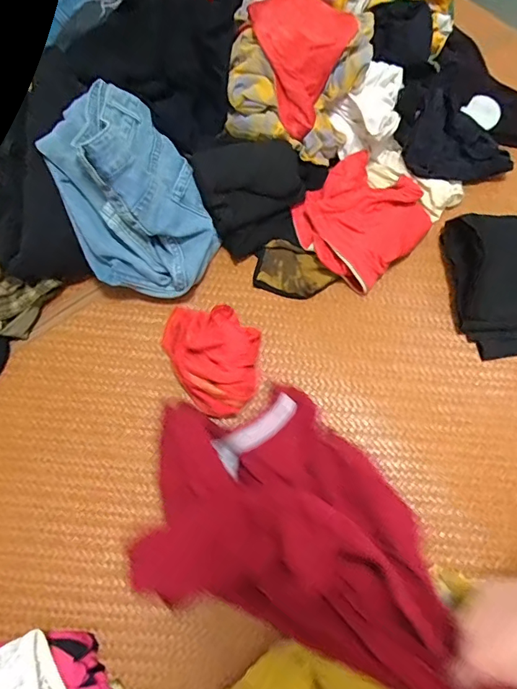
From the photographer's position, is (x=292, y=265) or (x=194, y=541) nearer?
(x=194, y=541)

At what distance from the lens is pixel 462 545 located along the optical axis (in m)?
0.54

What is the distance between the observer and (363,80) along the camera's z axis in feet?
2.11

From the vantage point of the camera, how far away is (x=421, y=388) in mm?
607

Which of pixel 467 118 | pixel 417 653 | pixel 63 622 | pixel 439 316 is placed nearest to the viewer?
pixel 417 653

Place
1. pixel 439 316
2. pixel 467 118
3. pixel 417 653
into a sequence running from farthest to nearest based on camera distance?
pixel 467 118, pixel 439 316, pixel 417 653

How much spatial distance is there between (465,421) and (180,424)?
352 mm

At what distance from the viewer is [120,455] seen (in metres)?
0.58

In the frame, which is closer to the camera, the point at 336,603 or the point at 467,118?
the point at 336,603

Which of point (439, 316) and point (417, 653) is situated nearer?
point (417, 653)

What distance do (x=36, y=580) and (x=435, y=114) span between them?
0.80m

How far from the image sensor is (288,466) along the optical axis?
508 mm

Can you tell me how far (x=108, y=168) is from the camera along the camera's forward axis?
546mm

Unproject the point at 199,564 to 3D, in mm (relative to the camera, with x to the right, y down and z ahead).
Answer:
(-57, 214, 458)

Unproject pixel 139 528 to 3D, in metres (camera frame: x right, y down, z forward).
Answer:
(-0.138, 0.213, 0.549)

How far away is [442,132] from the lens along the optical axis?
0.70m

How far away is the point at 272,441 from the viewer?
1.702 feet

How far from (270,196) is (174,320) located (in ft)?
0.71

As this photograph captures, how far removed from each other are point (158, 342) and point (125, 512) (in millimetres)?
215

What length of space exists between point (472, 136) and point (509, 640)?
635 millimetres

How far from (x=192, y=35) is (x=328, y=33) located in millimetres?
180

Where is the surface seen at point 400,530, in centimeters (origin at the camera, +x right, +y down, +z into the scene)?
(14.8, 19.3, 49.2)

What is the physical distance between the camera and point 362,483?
0.51 m
